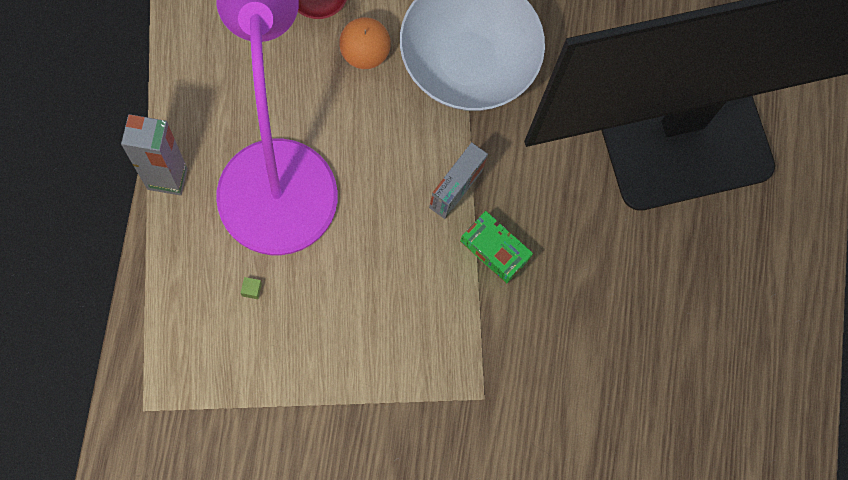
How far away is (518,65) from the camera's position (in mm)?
1653

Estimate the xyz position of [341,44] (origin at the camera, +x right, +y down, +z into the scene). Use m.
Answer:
(-0.111, -0.263, 1.618)

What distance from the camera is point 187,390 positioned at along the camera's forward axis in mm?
1534

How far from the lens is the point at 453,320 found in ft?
5.17

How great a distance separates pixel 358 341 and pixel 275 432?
157mm

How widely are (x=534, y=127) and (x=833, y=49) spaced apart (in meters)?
0.37

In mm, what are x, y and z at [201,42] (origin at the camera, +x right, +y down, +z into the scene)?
(-307, -272, 1655)

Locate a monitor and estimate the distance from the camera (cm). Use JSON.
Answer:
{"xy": [690, 86], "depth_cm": 142.0}

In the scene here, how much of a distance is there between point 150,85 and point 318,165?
0.26m

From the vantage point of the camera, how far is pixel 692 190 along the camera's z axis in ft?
5.35

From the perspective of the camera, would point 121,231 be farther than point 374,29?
Yes

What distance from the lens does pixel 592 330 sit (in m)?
1.58

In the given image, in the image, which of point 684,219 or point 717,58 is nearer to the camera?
point 717,58

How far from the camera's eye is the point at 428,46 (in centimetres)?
166.2

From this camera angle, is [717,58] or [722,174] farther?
[722,174]

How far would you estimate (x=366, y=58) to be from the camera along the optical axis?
160.9cm

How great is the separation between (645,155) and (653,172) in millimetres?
26

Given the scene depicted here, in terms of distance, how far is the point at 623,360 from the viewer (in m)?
1.58
